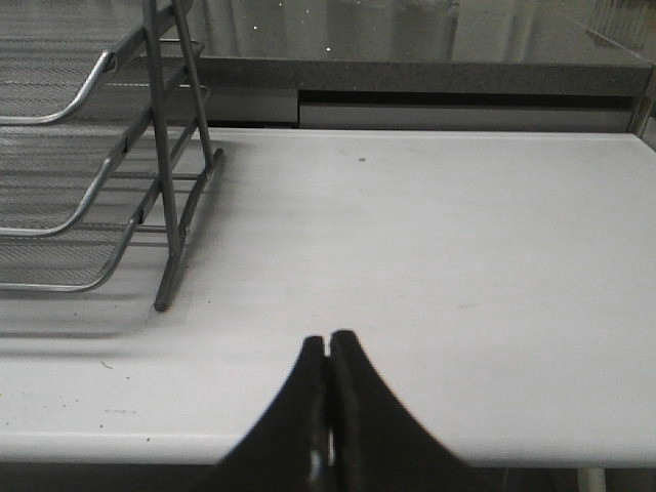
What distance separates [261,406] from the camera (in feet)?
1.078

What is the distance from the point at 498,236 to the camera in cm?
49.6

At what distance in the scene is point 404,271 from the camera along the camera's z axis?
44.7cm

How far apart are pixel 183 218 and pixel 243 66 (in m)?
0.263

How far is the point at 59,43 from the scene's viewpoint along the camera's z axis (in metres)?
0.440

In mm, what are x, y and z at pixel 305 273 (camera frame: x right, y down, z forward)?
(-16, 34, 442)

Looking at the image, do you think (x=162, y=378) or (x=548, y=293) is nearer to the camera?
(x=162, y=378)

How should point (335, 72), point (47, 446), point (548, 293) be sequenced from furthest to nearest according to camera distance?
1. point (335, 72)
2. point (548, 293)
3. point (47, 446)

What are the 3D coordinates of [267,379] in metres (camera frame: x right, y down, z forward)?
(-0.040, 0.100, 0.347)

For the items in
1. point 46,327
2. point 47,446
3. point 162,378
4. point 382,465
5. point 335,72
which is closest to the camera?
point 382,465

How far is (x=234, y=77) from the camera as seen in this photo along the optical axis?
649 mm

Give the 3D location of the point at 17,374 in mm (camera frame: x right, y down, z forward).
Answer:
(-209, 96, 347)

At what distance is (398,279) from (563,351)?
13.7 centimetres

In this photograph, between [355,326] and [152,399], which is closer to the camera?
[152,399]

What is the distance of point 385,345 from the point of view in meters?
0.373

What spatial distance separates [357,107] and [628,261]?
1.229ft

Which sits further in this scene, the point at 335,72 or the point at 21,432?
the point at 335,72

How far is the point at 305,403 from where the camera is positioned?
0.271 ft

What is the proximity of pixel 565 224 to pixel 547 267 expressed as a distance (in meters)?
0.082

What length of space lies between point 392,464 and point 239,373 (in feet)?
0.987

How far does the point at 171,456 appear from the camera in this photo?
30.6cm

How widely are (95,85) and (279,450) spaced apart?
0.303m

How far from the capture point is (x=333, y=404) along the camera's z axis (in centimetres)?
8.7
